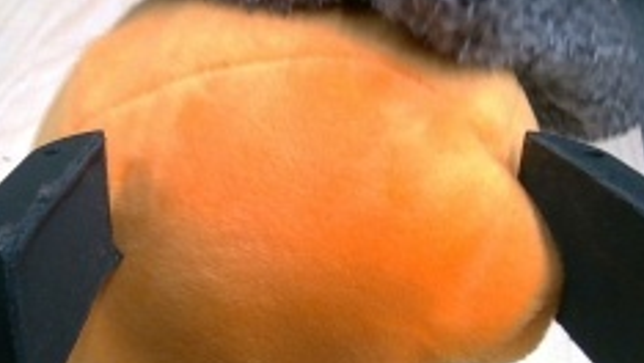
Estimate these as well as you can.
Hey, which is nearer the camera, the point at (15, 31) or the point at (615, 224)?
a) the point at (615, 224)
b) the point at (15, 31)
a

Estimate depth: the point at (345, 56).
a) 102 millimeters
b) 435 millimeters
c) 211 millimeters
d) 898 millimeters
a

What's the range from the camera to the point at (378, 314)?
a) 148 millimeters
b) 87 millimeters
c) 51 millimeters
b

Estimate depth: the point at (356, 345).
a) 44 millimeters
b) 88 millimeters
b

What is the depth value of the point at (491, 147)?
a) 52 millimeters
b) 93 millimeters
b

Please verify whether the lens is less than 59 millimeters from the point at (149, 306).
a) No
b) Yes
a

